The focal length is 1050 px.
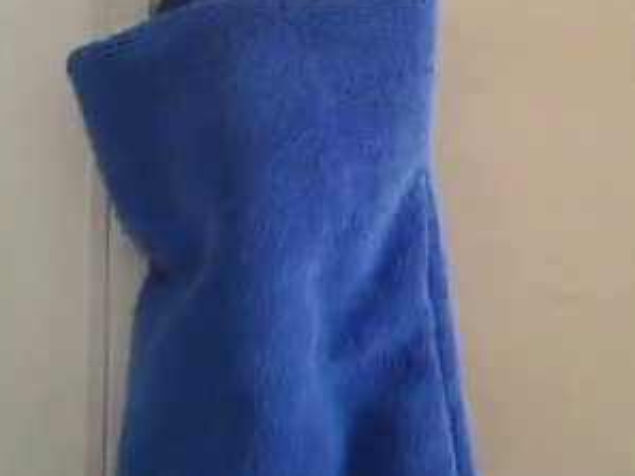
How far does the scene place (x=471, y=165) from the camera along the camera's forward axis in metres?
0.271

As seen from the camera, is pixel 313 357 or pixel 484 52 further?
pixel 484 52

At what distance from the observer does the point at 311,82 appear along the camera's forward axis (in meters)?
0.217

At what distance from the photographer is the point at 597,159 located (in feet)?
0.906

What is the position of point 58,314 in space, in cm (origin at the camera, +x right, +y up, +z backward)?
(-6.1, -1.8, -24.9)

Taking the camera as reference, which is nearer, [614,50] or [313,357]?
[313,357]

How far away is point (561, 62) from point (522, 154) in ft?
0.091

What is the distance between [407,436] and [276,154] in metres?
0.066

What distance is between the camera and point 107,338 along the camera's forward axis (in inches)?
9.83

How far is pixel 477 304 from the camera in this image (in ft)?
0.875

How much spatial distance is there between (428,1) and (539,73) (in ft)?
0.195

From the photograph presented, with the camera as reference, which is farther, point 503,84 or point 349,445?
point 503,84

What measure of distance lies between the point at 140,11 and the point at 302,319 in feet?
0.319

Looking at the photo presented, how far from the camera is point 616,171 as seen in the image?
27.6 cm

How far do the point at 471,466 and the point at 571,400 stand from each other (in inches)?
1.62

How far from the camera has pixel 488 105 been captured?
27.4 centimetres

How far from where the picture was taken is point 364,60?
0.222 m

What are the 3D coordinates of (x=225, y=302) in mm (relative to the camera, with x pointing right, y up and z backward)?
(-18, -13, -209)

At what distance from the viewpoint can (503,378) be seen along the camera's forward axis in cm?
26.5

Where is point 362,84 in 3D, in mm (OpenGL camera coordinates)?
(10, 33, -221)

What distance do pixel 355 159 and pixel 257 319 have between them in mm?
39
